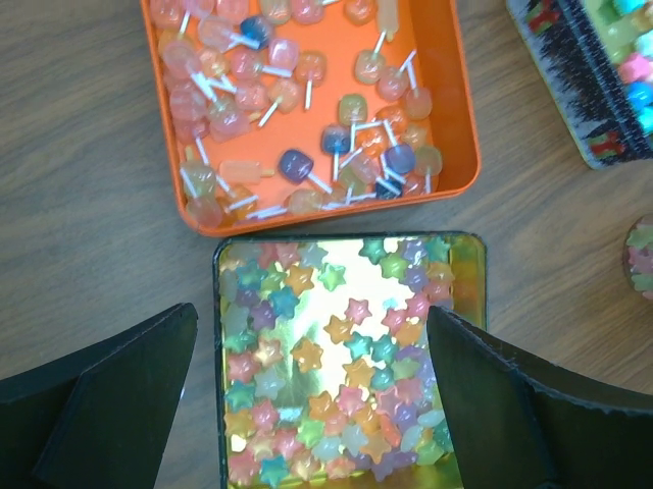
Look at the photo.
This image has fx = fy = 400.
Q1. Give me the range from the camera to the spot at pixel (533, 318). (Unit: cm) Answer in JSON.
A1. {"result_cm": 32}

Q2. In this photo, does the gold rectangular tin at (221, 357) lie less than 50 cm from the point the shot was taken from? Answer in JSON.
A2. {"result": true}

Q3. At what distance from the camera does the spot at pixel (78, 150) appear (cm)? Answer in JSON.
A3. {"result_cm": 25}

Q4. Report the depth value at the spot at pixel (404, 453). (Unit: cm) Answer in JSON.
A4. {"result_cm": 28}

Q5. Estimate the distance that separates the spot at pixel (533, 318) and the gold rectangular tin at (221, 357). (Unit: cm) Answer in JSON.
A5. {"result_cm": 24}

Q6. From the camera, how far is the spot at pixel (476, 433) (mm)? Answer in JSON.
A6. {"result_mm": 99}

